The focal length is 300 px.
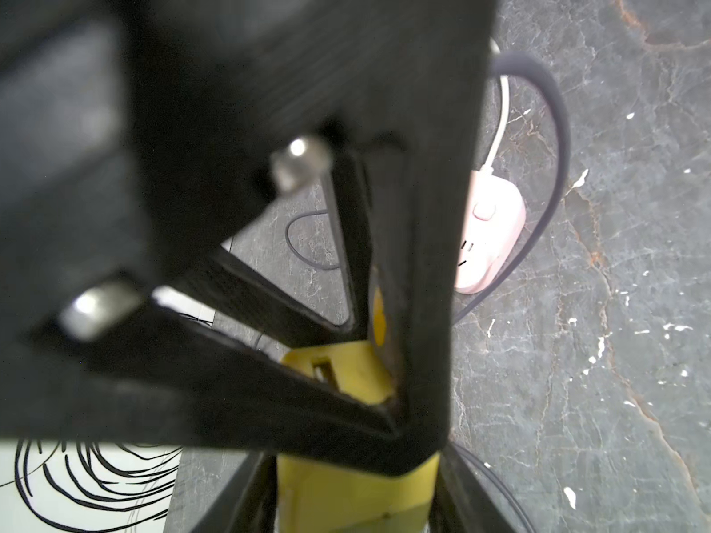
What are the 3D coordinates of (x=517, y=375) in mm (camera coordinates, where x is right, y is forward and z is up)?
(130, 239, -82)

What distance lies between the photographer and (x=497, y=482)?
0.749ft

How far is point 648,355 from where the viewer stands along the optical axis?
0.653 feet

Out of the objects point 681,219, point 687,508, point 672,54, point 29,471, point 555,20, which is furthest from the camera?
point 29,471

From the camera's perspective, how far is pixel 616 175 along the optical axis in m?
0.234

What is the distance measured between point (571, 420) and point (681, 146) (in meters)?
0.200

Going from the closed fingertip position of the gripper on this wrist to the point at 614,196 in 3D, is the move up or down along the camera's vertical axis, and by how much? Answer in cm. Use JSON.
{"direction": "up", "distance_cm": 10.2}

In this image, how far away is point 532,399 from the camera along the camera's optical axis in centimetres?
23.0

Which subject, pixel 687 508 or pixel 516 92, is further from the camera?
pixel 516 92

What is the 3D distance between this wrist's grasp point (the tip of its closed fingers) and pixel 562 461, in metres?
0.203

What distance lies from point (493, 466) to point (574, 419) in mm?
69

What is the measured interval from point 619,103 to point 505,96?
0.308 ft

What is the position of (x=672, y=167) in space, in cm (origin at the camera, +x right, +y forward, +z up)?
(22.7, 21.5, 6.6)

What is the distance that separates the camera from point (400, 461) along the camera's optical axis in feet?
0.203

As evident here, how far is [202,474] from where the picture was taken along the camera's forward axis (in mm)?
439

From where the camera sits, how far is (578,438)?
209 millimetres

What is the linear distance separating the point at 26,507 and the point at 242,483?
57.1 centimetres

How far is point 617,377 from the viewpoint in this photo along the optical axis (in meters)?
0.205

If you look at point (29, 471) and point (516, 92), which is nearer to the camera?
point (516, 92)

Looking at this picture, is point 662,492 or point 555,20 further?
point 555,20

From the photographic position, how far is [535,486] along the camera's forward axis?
0.708 ft

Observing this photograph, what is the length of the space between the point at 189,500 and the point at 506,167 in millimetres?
596

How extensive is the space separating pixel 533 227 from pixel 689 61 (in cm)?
15.0

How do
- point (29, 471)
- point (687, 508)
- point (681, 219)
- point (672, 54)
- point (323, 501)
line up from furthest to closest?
1. point (29, 471)
2. point (672, 54)
3. point (681, 219)
4. point (687, 508)
5. point (323, 501)

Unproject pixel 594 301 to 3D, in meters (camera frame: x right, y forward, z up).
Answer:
(0.177, 0.222, -0.025)

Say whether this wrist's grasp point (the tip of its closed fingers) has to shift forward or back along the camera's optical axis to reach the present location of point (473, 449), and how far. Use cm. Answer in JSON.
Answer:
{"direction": "forward", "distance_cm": 14.9}

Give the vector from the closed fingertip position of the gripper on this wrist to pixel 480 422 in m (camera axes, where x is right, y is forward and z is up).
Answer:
(0.104, 0.152, -0.069)
